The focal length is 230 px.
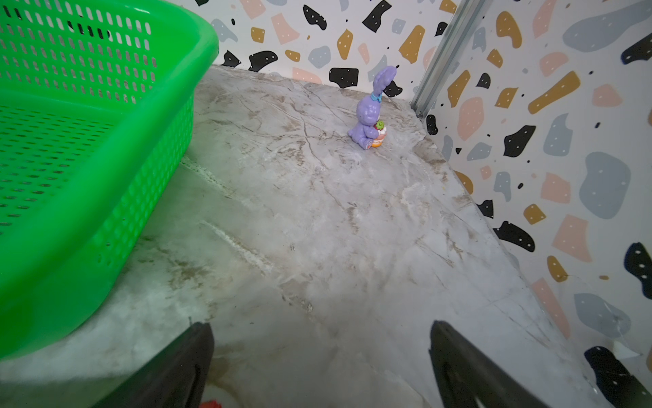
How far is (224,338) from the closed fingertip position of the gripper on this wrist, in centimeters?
8.0

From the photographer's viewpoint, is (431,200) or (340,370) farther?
(431,200)

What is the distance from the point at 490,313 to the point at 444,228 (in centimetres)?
8.1

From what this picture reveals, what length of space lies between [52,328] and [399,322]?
19.7 cm

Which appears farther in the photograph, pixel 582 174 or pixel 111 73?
pixel 582 174

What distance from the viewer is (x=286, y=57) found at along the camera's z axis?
38.5 centimetres

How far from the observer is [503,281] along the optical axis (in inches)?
8.57

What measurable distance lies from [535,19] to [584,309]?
1.037 ft

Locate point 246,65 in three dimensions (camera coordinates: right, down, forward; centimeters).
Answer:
(-12.8, -21.8, 38.8)

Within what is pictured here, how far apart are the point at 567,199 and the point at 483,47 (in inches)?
9.26

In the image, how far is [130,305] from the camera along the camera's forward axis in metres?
0.140

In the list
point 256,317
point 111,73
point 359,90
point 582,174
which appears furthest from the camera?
point 359,90

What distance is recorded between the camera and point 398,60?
401mm

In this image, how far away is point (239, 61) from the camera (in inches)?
15.00

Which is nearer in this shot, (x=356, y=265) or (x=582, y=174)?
(x=356, y=265)

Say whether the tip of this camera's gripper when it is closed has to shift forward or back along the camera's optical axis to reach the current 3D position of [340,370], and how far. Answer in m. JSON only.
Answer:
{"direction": "forward", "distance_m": 0.049}

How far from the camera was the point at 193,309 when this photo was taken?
0.146 metres

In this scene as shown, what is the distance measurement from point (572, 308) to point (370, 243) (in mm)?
234

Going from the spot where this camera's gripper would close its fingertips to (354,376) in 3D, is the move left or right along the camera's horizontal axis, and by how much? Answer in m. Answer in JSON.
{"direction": "right", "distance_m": 0.020}

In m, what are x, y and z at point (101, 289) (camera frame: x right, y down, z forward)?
(-0.121, 0.044, 0.125)

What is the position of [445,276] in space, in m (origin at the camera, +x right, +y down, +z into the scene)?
(0.112, 0.062, 0.205)

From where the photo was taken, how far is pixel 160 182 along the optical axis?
169 millimetres

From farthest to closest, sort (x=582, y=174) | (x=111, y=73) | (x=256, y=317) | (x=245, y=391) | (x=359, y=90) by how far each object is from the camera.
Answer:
1. (x=359, y=90)
2. (x=582, y=174)
3. (x=111, y=73)
4. (x=256, y=317)
5. (x=245, y=391)

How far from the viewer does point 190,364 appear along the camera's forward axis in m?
0.081

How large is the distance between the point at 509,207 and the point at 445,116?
0.182m

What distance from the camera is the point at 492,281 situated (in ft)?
0.704

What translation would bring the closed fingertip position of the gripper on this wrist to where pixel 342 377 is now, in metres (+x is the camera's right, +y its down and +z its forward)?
(0.013, 0.050, 0.047)
